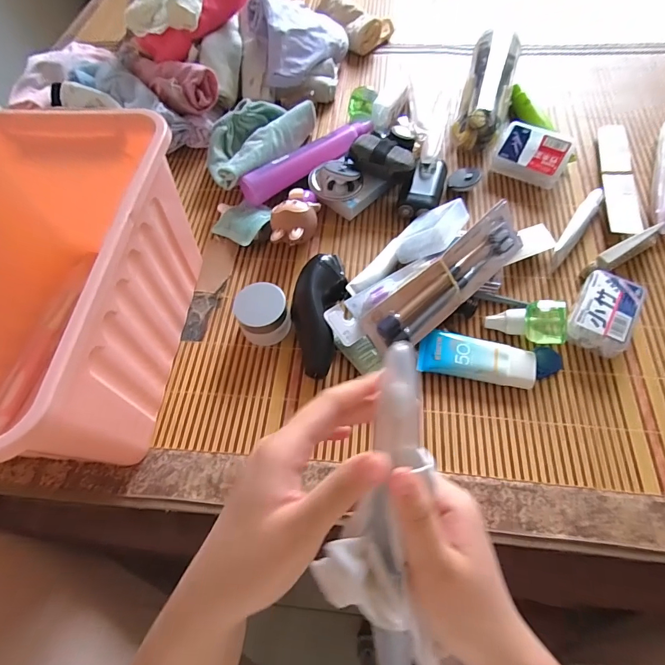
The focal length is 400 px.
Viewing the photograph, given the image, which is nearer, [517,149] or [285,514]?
[285,514]

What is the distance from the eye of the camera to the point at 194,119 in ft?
1.793

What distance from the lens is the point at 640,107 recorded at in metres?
0.563

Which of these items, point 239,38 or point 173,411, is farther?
point 239,38

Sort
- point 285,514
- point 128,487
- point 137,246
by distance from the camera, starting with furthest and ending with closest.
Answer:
point 128,487 → point 137,246 → point 285,514

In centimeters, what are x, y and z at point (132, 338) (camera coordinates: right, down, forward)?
(-17.0, 0.5, 33.8)

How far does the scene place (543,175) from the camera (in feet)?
1.622

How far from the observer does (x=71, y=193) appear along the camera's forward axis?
1.455ft

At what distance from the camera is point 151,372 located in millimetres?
382

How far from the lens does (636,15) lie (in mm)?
674

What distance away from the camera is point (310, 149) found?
51.0 cm

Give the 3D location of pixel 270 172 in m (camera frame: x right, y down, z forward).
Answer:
(-0.077, -0.199, 0.493)

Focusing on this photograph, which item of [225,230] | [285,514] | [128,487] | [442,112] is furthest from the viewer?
[442,112]

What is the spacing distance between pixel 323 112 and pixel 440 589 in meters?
0.614

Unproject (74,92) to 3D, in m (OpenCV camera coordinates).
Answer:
(-0.371, -0.346, 0.571)

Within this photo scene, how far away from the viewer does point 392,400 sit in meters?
0.224

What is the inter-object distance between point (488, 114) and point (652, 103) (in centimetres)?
25.4

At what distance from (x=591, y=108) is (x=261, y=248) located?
52.2 cm

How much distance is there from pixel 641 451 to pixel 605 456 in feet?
0.108

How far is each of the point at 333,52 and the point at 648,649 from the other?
0.807m

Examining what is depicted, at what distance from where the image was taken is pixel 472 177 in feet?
1.661

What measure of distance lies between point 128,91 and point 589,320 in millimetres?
653

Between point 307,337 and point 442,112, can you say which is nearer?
point 307,337
